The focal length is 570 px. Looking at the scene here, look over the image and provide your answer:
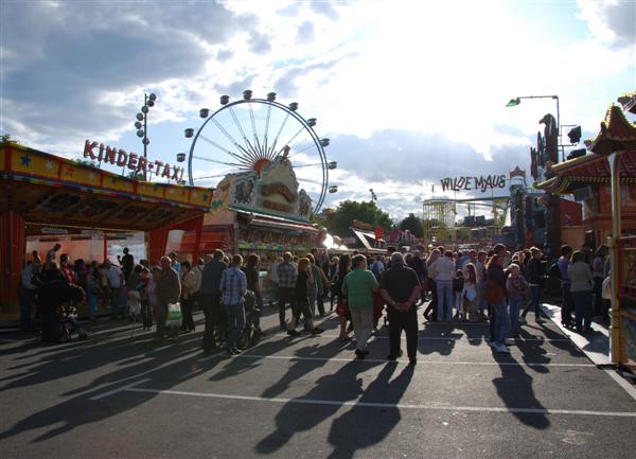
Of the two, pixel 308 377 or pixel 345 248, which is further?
pixel 345 248

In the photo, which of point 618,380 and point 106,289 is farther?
point 106,289

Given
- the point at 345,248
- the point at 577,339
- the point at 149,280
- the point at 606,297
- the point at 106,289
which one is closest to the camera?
the point at 606,297

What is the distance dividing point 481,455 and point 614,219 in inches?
209

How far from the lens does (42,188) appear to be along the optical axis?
546 inches

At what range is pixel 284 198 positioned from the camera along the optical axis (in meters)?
32.7

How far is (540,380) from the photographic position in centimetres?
737

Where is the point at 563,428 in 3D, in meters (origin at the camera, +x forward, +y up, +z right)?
(5.29, -1.86, 2.30)

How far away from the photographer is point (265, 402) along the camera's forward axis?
644cm

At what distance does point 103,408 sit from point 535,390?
5.00m

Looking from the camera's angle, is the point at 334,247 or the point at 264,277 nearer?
the point at 264,277

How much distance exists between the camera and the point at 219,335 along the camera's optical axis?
10617 mm

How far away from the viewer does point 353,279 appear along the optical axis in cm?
920

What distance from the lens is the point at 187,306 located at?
1236 cm

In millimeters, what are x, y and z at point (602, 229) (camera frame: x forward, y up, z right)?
(21453, 0, 10803)

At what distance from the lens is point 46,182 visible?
13516 millimetres

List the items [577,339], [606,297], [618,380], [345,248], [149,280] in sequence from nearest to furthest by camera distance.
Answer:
[618,380], [606,297], [577,339], [149,280], [345,248]

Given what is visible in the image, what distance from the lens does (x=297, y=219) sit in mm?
34219

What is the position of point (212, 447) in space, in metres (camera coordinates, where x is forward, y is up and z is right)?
(4.89, -1.89, -0.91)

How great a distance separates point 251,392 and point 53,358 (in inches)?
165

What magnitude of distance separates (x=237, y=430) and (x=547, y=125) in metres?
22.2

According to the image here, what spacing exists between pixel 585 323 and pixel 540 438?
7.06m

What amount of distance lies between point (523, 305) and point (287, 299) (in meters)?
8.25
